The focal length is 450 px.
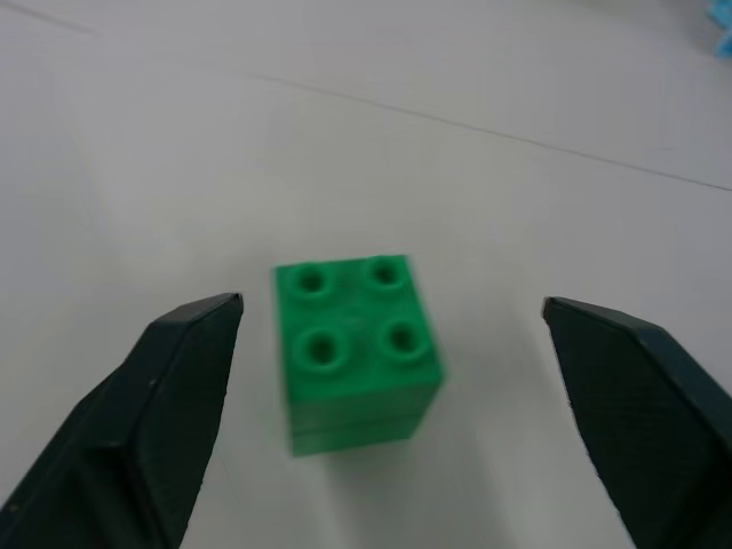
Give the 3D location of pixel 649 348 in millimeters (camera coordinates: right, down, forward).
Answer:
(43, 11, 67)

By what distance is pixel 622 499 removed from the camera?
2.76 inches

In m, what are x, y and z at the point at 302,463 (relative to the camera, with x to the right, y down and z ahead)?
(-0.015, 0.045, 0.107)

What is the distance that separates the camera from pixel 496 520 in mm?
103

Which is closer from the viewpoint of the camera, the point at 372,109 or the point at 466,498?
the point at 466,498

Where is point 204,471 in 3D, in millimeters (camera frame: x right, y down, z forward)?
(-27, 32, 73)

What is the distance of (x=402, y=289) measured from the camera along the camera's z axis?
9.7cm

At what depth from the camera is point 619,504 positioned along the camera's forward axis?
2.77 inches

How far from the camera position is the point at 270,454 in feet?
0.351

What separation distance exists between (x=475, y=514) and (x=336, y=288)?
62 mm

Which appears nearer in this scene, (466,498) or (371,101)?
(466,498)

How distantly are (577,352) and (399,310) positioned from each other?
3.6cm

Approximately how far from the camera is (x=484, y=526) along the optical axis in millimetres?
103

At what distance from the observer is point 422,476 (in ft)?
0.355

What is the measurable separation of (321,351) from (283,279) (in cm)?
1.9

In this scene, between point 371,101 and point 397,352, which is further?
point 371,101

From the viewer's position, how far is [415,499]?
106mm

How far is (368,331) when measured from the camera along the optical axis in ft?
0.302

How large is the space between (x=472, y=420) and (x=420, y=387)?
33mm

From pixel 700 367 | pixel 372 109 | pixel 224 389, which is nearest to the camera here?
pixel 700 367

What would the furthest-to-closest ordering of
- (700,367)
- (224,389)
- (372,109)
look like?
(372,109) → (224,389) → (700,367)

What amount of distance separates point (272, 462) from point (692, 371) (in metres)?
0.086

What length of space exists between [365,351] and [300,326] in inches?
0.57
